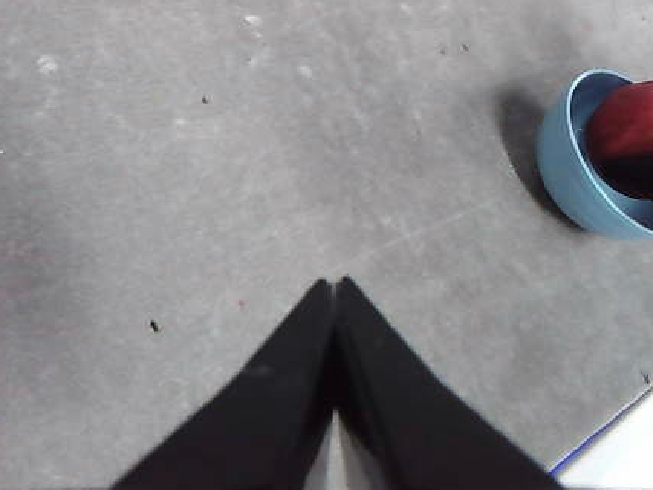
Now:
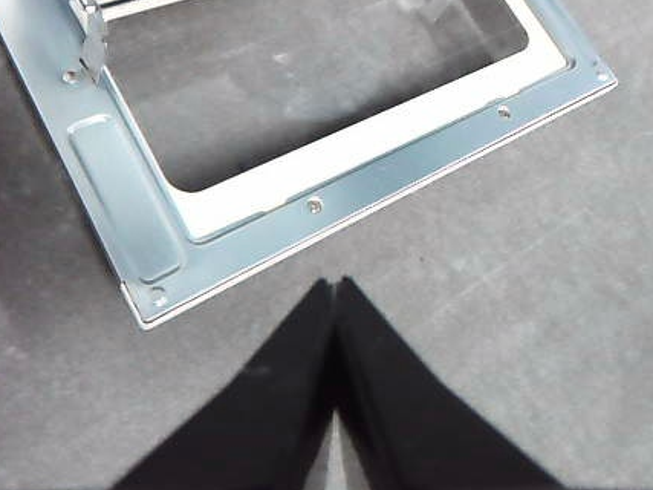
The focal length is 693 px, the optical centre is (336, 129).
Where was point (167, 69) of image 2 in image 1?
[150, 4]
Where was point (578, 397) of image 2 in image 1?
[476, 351]
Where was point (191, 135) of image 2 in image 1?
[164, 63]
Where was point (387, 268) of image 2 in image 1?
[323, 210]
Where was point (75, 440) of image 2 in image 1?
[22, 295]
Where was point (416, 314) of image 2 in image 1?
[343, 253]
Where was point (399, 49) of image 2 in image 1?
[356, 35]
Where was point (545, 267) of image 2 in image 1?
[459, 238]
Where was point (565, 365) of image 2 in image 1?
[467, 322]
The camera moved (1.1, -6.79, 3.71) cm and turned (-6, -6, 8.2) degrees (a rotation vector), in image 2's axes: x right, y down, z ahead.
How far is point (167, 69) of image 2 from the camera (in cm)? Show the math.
Match in image 1: (150, 4)
Lens distortion: small
With the camera's turn undone = (150, 4) rotated by (6, 6, -8.2) degrees = (202, -46)
Disparity in y = -46 - 69 = -115 px
Pixels from centre = -46 - 129 = -175 px
Depth = (focal length * move down - pixels from centre * move ahead) / disparity = (693 * (-6.79) - (-175) * 3.71) / (-115) = (-4705.47 - (-649.25)) / (-115) = -4056.22 / (-115) = 35.3 cm
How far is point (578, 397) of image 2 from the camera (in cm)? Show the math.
Match in image 1: (476, 351)
Lens distortion: small
With the camera's turn undone = (476, 351) rotated by (6, 6, -8.2) degrees = (574, 251)
Disparity in y = 251 - 397 = -146 px
Pixels from centre = 251 - 129 = 122 px
Depth = (focal length * move down - pixels from centre * move ahead) / disparity = (693 * (-6.79) - 122 * 3.71) / (-146) = (-4705.47 - 452.62) / (-146) = -5158.09 / (-146) = 35.3 cm
